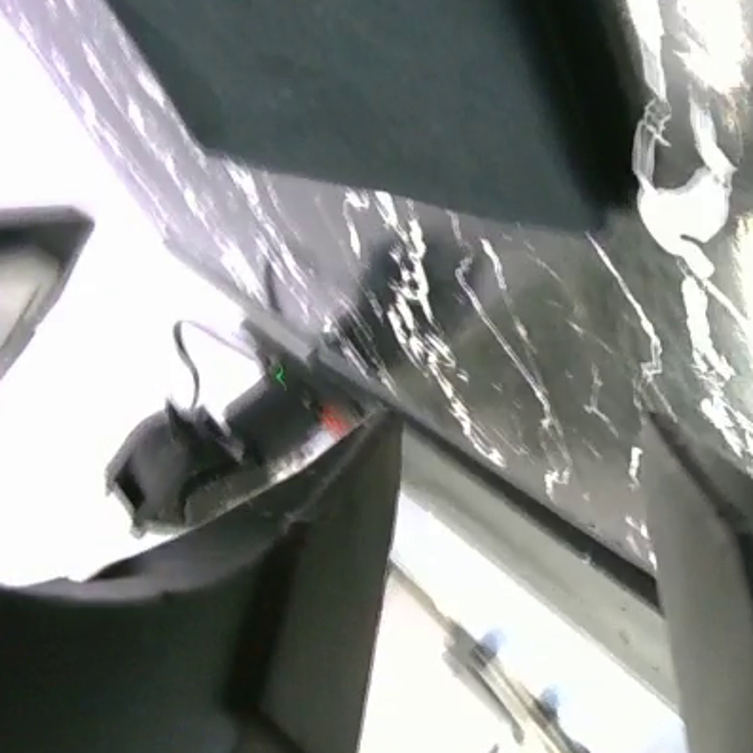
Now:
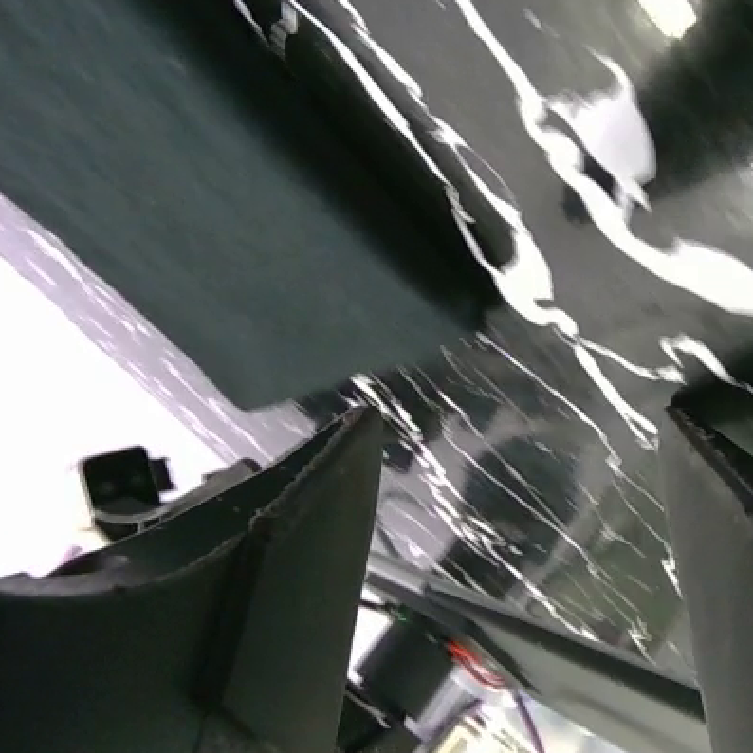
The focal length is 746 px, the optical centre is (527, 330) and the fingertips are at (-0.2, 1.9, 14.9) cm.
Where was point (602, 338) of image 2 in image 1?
[731, 292]
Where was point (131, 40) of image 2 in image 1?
out of view
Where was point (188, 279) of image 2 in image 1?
[215, 13]
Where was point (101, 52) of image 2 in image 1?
out of view
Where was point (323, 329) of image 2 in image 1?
[393, 141]
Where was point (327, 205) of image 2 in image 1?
[527, 70]
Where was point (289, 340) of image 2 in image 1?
[333, 130]
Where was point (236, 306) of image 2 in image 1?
[278, 72]
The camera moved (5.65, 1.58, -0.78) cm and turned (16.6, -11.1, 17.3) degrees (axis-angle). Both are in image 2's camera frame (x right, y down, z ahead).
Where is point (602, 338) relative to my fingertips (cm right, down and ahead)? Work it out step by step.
Match in image 1: (731, 292)
Lens distortion: small
With the camera's turn undone = (731, 292) rotated by (-16.6, 11.1, -17.3) degrees = (912, 425)
Disparity in x = 912 − 602 = 310 px
Pixels from centre = 912 − 527 = 385 px
Depth = (focal length × move right − pixels from centre × move ahead) / disparity = (746 × 5.65 − 385 × (-0.78)) / 310 = (4214.9 − (-300.3)) / 310 = 4515.2 / 310 = 14.6 cm
Right of the camera = (x − centre x) × depth / focal length = (602 − 527) × 14.6 / 746 = 1.5 cm
Down from the camera = (y − centre y) × depth / focal length = (338 − 330) × 14.6 / 746 = 0.2 cm
From the fingertips = (right, down, depth) − fingertips = (1.5, 0.2, 14.6) − (-0.2, 1.9, 14.9) = (1.7, -1.7, -0.3) cm
Between the fingers? maybe
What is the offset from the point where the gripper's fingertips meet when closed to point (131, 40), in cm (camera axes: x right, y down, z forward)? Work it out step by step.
Match in image 1: out of view, so can't triangulate
Estimated depth ≈ 15.6 cm
Right of the camera = (x − centre x) × depth / focal length = (131 − 527) × 15.6 / 746 = -8.3 cm
Down from the camera = (y − centre y) × depth / focal length = (40 − 330) × 15.6 / 746 = -6.1 cm
From the fingertips = (right, down, depth) − fingertips = (-8.3, -6.1, 15.6) − (-0.2, 1.9, 14.9) = (-8.1, -8.0, 0.7) cm
Between the fingers? no
